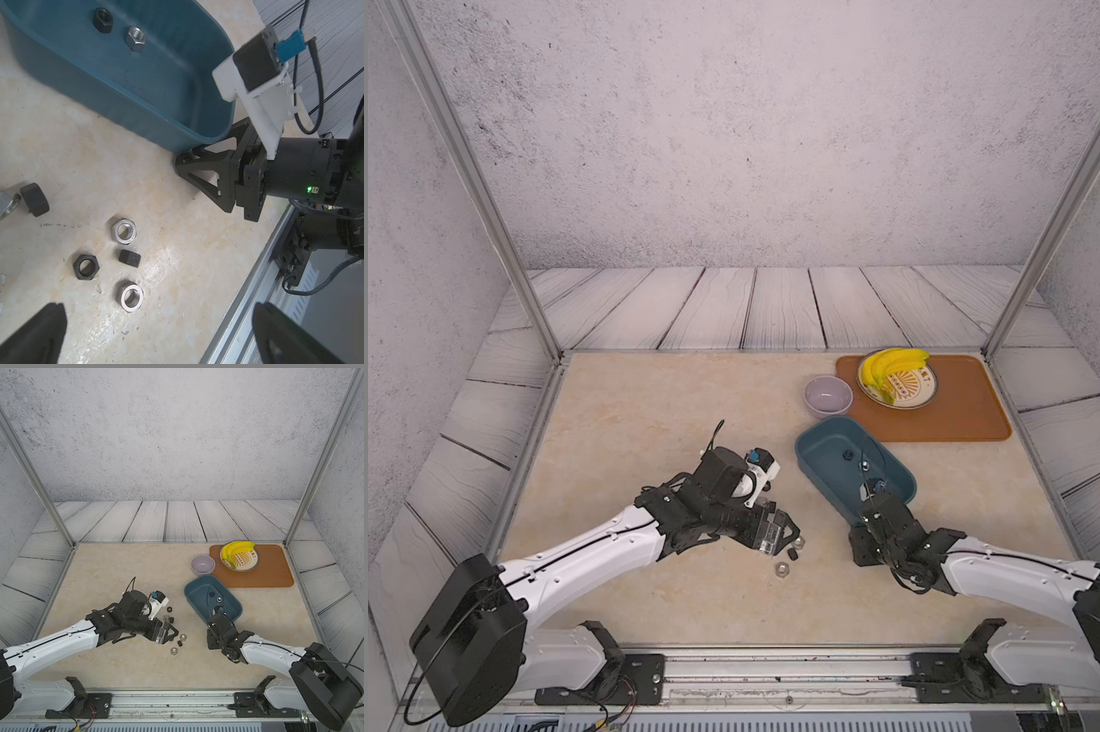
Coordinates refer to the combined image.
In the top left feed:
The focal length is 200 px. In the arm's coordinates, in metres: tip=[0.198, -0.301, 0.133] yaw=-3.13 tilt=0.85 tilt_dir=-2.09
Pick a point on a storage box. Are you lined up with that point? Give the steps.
Storage box: pixel (138, 104)
Where the gripper would land if lowered vertically: (95, 277)
Gap right in the image ≈ 0.016 m
Gap up in the image ≈ 0.138 m
Image right, in the arm's axes = (cos(yaw), sin(yaw)) = (cos(-3.13), sin(-3.13)) = (-1.000, -0.012)
Image up, in the arm's axes = (-sin(yaw), cos(yaw)) = (0.012, -1.000)
Move = gap right × image right + gap up × image up = 0.016 × (-1.000, -0.012) + 0.138 × (0.012, -1.000) = (-0.014, -0.138) m
Target = tip + move = (0.198, -0.301) + (-0.014, -0.138) = (0.184, -0.439) m
Distance to move = √((-0.014)² + (-0.138)²) = 0.139 m
Lined up (within 0.02 m)? 0.139 ≥ 0.02, so no
